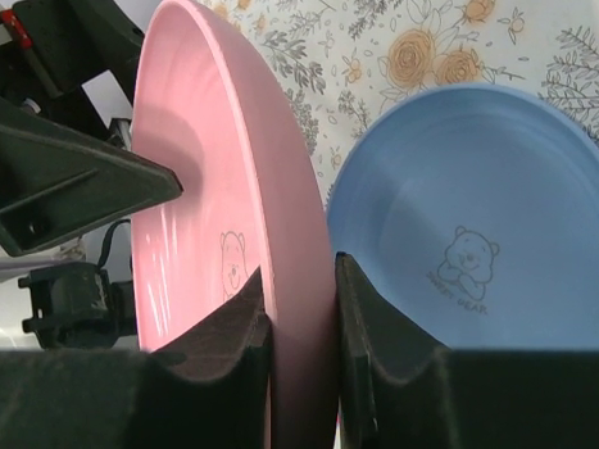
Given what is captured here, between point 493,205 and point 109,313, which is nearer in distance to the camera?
point 493,205

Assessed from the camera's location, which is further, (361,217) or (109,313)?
(109,313)

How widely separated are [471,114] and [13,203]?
23.5cm

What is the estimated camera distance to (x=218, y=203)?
21.6cm

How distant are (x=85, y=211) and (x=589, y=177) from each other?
24.0 centimetres

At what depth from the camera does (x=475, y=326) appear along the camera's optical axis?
0.952 ft

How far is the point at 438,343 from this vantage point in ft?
0.269

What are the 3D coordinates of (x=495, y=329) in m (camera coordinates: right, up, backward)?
(0.110, -0.058, -0.281)

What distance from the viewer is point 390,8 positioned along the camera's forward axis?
0.344 metres

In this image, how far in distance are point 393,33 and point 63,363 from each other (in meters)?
0.347

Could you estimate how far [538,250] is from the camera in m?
0.263

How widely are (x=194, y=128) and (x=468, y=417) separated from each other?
20.1 centimetres

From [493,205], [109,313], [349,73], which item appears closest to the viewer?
[493,205]

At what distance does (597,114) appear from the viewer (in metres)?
0.239

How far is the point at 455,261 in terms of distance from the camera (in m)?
0.301

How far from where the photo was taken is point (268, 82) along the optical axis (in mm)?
119

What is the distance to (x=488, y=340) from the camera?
11.18 inches

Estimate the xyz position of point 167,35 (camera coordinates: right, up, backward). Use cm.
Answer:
(-5.0, 7.1, -18.7)

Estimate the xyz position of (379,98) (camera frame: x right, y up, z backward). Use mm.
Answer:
(56, 90, -351)

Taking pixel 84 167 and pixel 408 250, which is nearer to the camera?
pixel 84 167

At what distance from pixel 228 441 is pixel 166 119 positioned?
193 millimetres

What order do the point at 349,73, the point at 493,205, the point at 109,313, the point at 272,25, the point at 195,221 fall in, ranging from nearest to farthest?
the point at 195,221, the point at 493,205, the point at 349,73, the point at 272,25, the point at 109,313
